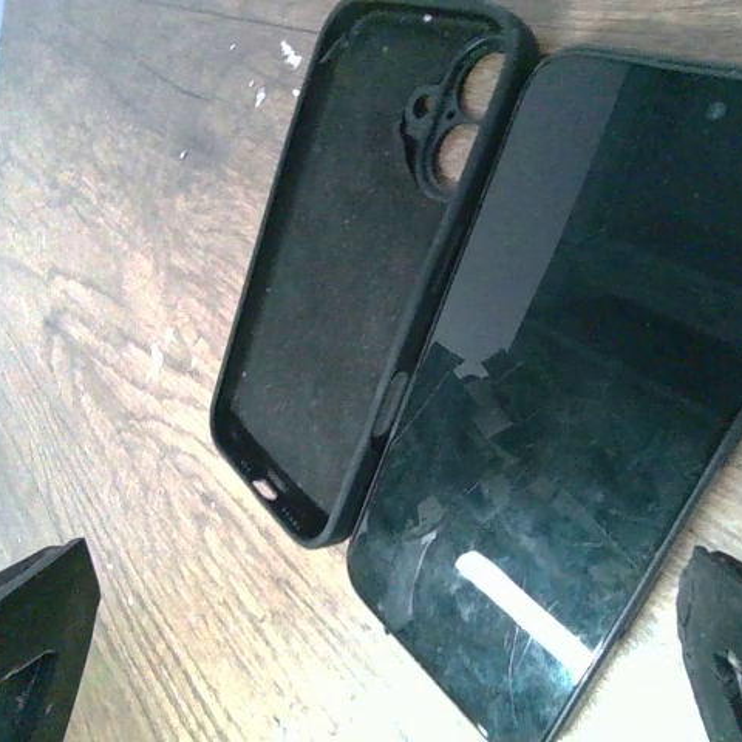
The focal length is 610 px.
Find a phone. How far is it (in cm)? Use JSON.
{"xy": [673, 209], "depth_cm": 11.1}
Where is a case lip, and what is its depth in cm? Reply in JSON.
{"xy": [521, 53], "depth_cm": 13.5}
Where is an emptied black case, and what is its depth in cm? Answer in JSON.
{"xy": [360, 204], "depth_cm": 17.6}
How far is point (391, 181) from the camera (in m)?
0.168
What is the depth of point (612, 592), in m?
0.119
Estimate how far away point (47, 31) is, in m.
0.381
